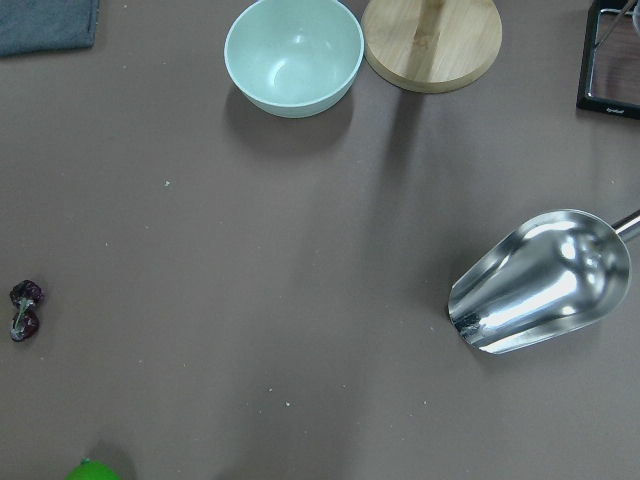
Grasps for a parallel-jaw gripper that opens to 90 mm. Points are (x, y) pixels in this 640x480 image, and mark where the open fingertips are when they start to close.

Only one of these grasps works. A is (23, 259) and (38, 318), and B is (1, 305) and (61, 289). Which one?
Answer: B

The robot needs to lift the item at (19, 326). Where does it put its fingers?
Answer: [[10, 303], [51, 296]]

